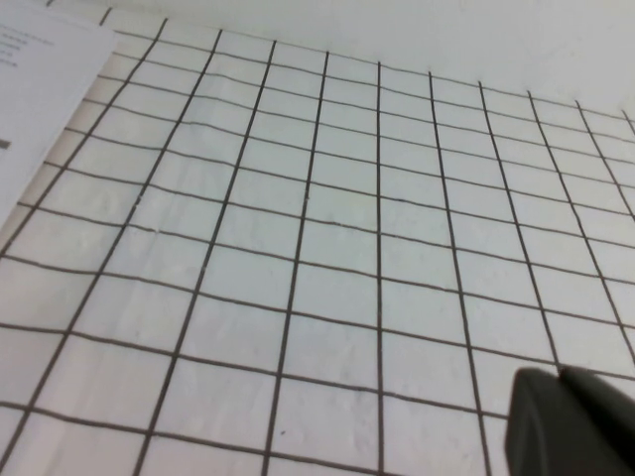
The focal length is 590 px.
Which one is closer to the lens, the spot at (24, 256) or the book at pixel (41, 80), in this image?
spot at (24, 256)
How far away does the spot at (37, 178) sit from the point where this was shot, in metres?
0.348
Find the distance between the spot at (28, 170) and the camera. Answer in metres.
0.340
Length of the straight line joining the spot at (479, 324) and the book at pixel (41, 80), in metres?
0.324
Where along the depth axis is the spot at (115, 310), counting from the camera, in metres?
0.289
How far does the camera sit from the spot at (469, 105), in metres?
0.536
